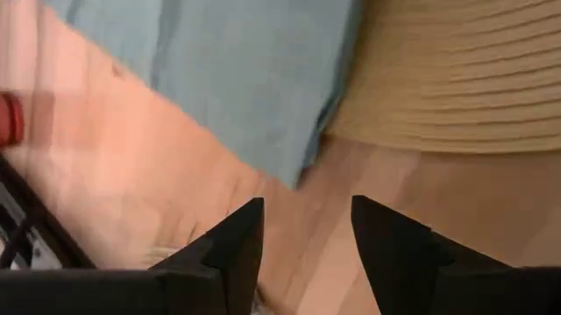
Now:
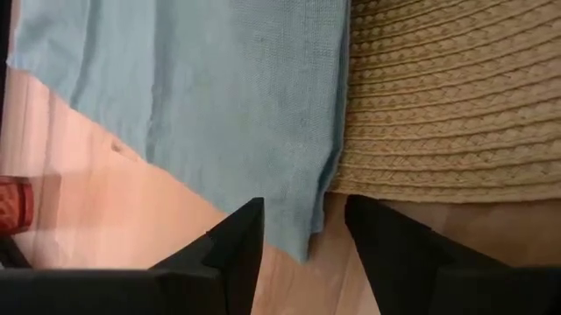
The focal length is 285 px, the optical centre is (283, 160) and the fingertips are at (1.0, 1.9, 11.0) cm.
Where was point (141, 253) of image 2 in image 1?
[141, 177]
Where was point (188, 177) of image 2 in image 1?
[192, 110]
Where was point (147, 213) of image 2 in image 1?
[149, 138]
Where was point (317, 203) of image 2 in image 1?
[310, 145]
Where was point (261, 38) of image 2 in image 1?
out of view
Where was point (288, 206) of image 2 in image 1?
[284, 146]
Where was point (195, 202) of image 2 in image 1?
[198, 133]
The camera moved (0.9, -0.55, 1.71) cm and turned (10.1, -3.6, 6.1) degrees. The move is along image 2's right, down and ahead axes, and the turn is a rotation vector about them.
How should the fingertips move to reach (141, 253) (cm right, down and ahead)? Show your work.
Same point in image 1: (141, 177)
Lens distortion: small
With the camera's turn undone = (141, 177) rotated by (-10.1, 3.6, -6.1) degrees = (164, 241)
Shift in x = 164 - 141 = 23 px
Pixels from centre = 164 - 283 = -119 px
Depth = (focal length * move right - pixels from centre * move ahead) / shift = (285 * 0.9 - (-119) * 1.71) / 23 = (256.5 - (-203.49)) / 23 = 459.99 / 23 = 20.0 cm
Right of the camera = (x - centre x) * depth / focal length = (141 - 283) * 20.0 / 285 = -10.0 cm
Down from the camera = (y - centre y) * depth / focal length = (253 - 160) * 20.0 / 285 = 6.5 cm
From the fingertips = (right, down, depth) - fingertips = (-10.0, 6.5, 20.0) - (1.0, 1.9, 11.0) = (-11.0, 4.6, 9.0) cm
Would closing now pinch that exact spot? no
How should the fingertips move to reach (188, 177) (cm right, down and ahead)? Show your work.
Same point in image 1: (192, 110)
Lens distortion: small
With the camera's turn undone = (192, 110) rotated by (-10.1, 3.6, -6.1) degrees = (210, 170)
Shift in x = 210 - 188 = 22 px
Pixels from centre = 210 - 283 = -73 px
Depth = (focal length * move right - pixels from centre * move ahead) / shift = (285 * 0.9 - (-73) * 1.71) / 22 = (256.5 - (-124.83)) / 22 = 381.33 / 22 = 17.3 cm
Right of the camera = (x - centre x) * depth / focal length = (188 - 283) * 17.3 / 285 = -5.8 cm
Down from the camera = (y - centre y) * depth / focal length = (177 - 160) * 17.3 / 285 = 1.0 cm
From the fingertips = (right, down, depth) - fingertips = (-5.8, 1.0, 17.3) - (1.0, 1.9, 11.0) = (-6.8, -0.9, 6.3) cm
Would closing now pinch that exact spot? no
